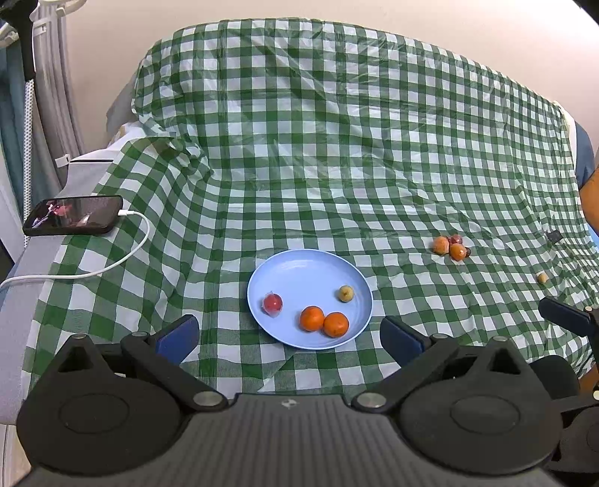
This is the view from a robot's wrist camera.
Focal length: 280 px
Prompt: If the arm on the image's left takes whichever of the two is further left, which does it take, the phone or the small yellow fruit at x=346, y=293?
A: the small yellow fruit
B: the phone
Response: B

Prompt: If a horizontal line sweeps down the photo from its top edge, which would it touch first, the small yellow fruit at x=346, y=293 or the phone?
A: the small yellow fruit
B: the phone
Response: B

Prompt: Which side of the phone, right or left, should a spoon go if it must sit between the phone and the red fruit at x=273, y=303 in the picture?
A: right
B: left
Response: A

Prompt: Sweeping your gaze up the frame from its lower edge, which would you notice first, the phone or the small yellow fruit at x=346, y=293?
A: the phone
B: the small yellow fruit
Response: B

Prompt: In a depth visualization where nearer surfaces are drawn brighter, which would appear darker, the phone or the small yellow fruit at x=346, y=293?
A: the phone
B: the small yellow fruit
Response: B

